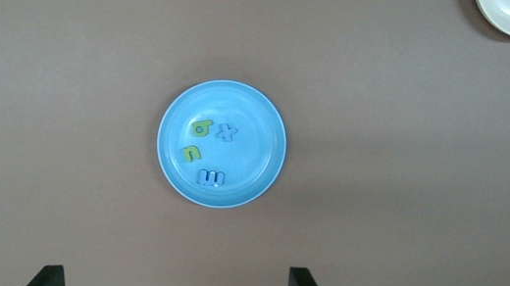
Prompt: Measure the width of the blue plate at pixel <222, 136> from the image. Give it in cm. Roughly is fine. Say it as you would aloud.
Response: twenty centimetres

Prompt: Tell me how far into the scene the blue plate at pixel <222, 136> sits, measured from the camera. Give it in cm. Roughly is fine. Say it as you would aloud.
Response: sixty-one centimetres

